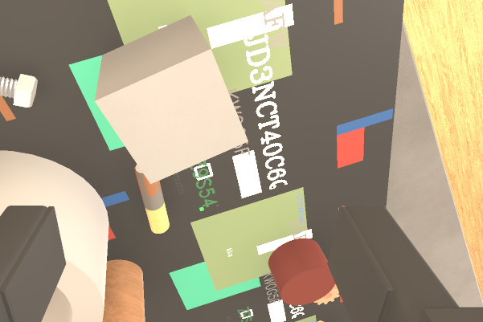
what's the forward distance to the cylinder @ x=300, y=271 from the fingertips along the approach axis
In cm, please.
7 cm
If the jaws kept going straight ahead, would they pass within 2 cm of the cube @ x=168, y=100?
no
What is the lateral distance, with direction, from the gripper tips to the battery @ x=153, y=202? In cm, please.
left 2 cm
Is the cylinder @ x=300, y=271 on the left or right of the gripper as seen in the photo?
right
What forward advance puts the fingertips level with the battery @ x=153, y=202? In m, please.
0.06 m
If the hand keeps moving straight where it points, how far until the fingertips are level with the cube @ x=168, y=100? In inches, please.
1 in
